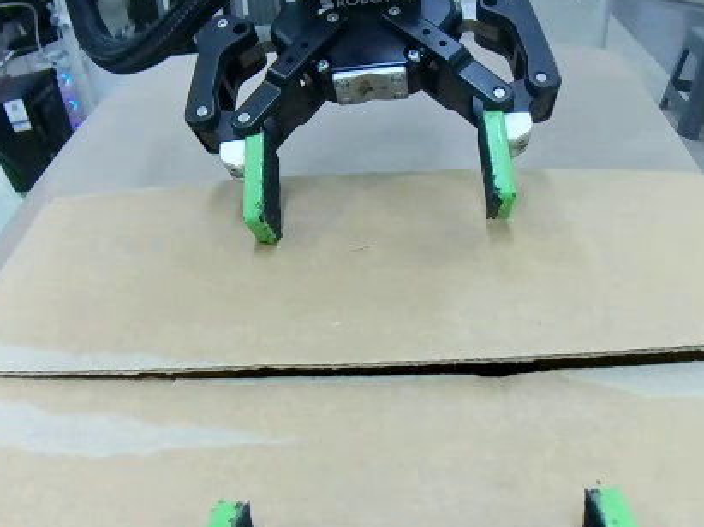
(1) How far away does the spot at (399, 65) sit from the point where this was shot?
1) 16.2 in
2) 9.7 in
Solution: 2
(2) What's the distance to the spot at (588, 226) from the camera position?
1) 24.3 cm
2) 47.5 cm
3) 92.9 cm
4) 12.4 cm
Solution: 1
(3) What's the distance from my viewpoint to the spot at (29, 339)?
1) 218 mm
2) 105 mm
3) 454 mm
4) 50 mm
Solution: 1
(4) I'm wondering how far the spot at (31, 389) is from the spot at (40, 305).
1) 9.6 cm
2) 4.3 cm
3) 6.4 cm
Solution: 2
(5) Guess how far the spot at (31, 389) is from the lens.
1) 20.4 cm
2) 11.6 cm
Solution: 1
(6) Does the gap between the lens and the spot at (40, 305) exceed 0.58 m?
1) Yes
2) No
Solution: 2
